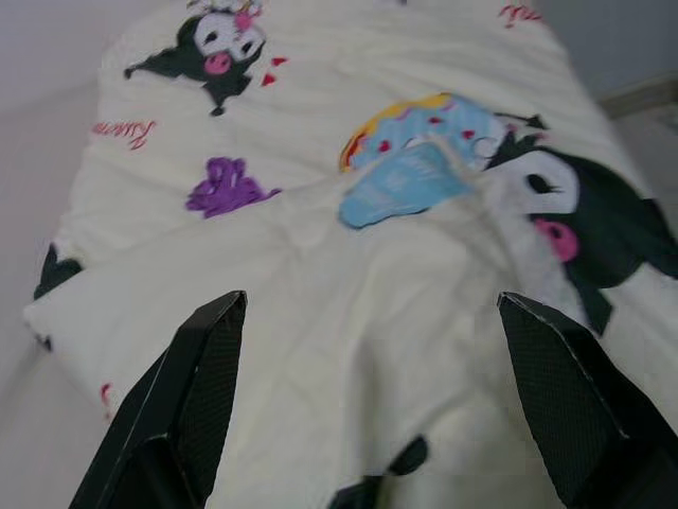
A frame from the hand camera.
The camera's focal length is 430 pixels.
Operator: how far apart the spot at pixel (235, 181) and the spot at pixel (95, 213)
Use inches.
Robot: Roughly 6.9 in
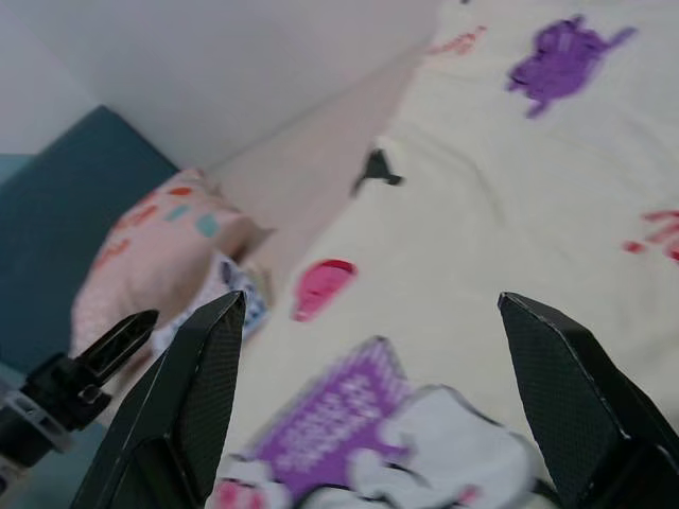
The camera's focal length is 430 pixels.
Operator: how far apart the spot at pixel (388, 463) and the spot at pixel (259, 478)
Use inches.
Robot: Roughly 4.2 in
